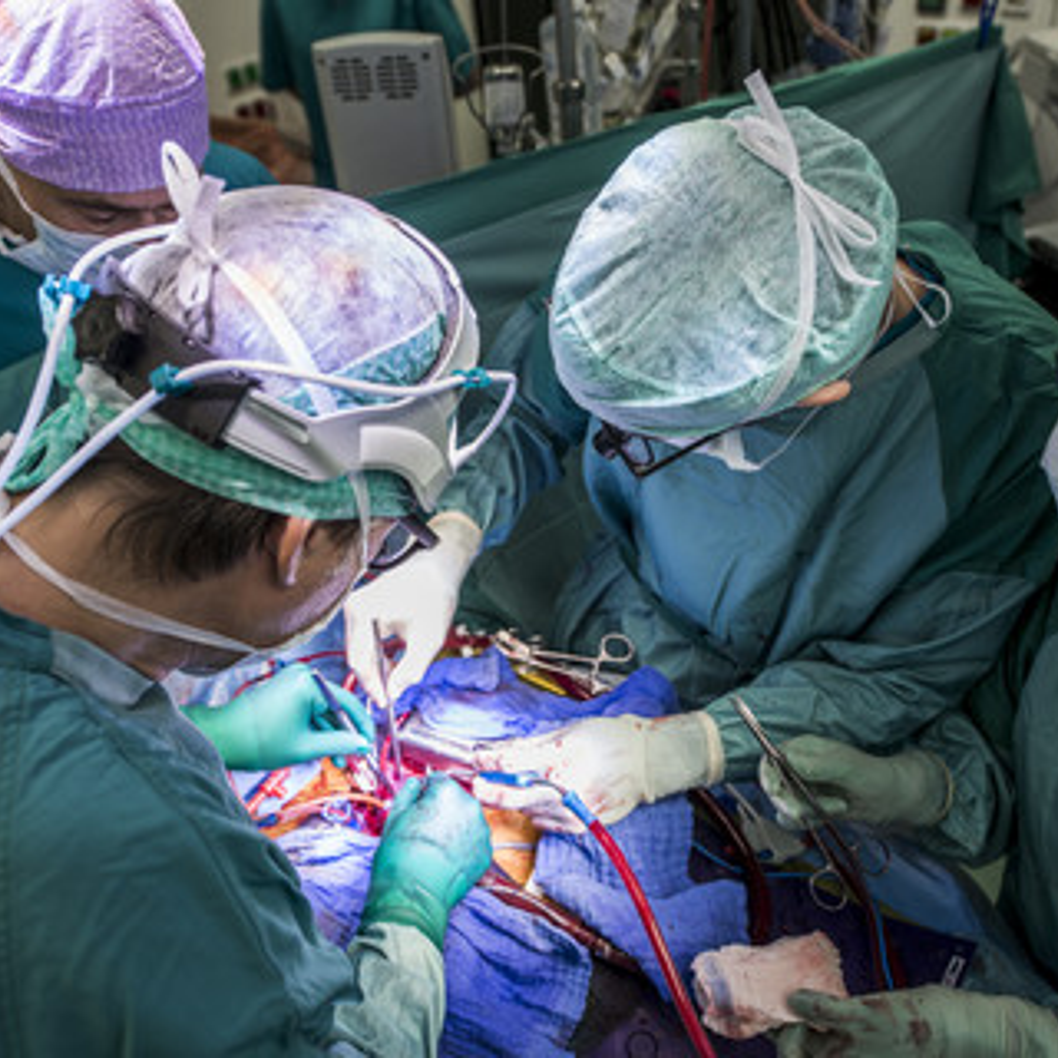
proximity winner the green surgical cap @ column 319, row 302 vs the surgical forceps @ column 821, row 838 - the green surgical cap
the white cable @ column 31, row 405 or the green surgical glove @ column 861, row 785 farther away - the green surgical glove
lens-to-blue surgical glove @ column 282, row 722 distance - 84.4 centimetres
more distant: the spot at column 953, row 504 or the spot at column 163, row 586 - the spot at column 953, row 504
distance from camera to the spot at column 576, row 910 - 78.7 centimetres
the spot at column 669, row 643 observed depth - 99.3 centimetres
